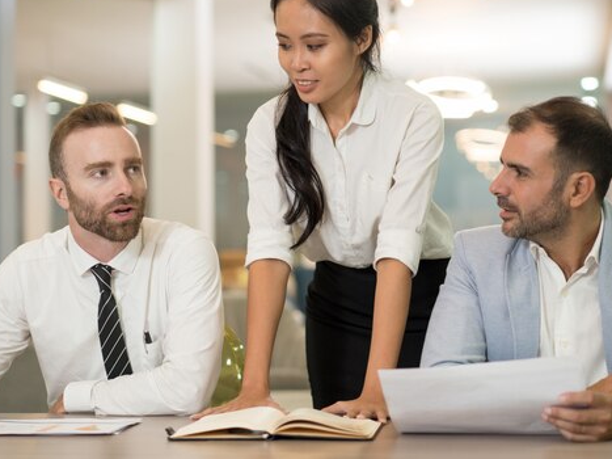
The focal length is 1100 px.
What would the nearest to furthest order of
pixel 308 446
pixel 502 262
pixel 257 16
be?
pixel 308 446 < pixel 502 262 < pixel 257 16

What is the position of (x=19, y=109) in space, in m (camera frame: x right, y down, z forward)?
(-3.57, -1.49, 13.65)

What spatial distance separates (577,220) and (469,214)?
40.2 feet

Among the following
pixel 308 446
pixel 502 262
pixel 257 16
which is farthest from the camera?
pixel 257 16

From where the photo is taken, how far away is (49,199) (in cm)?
1400

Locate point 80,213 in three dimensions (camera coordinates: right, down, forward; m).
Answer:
(-0.50, -0.04, 2.45)

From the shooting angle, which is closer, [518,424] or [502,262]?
[518,424]

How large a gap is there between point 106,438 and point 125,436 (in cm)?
4

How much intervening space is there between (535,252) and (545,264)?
3 cm

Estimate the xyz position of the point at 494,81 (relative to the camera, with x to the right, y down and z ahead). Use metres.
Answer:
(2.46, -1.92, 14.22)

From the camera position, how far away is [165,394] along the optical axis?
2.25m

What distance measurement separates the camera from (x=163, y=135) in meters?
8.46

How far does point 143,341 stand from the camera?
2465 mm

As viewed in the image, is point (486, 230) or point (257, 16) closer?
point (486, 230)

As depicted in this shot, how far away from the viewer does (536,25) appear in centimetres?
1082

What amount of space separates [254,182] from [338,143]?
8.3 inches

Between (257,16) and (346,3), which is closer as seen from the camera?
(346,3)

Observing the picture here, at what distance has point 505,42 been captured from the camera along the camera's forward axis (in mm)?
11718

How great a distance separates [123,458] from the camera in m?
1.65

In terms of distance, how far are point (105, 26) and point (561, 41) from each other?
4918 mm

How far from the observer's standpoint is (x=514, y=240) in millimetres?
2258

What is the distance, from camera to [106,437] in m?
1.85

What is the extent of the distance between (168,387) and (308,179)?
55 centimetres
